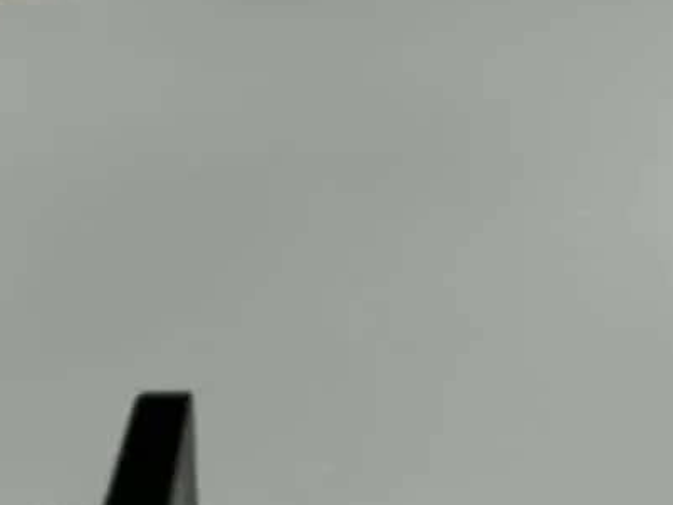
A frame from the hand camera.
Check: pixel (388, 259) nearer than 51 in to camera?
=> yes
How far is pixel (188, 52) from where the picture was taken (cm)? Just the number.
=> 54.2
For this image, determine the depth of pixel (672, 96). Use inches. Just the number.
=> 22.4
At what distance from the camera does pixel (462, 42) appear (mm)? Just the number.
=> 552
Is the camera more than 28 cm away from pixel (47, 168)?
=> yes
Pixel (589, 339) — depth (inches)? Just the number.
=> 23.8
